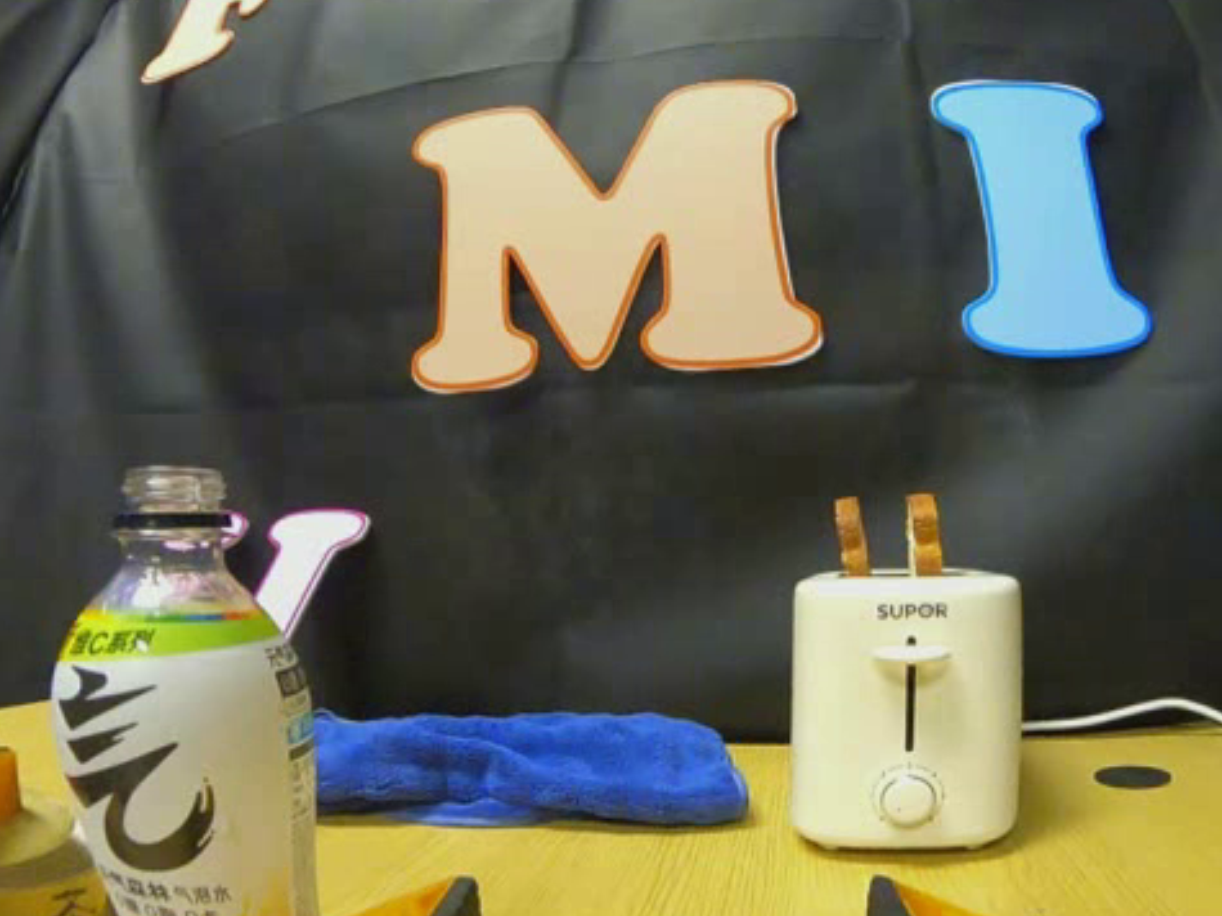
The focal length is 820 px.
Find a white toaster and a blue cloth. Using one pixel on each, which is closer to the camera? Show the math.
White toaster: at (906, 693), depth: about 39.0 cm
Blue cloth: at (459, 770), depth: about 49.5 cm
Comparison: 39.0 < 49.5
Answer: white toaster
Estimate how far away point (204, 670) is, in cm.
14.3
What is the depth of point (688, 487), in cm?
69.0
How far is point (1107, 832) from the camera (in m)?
0.393
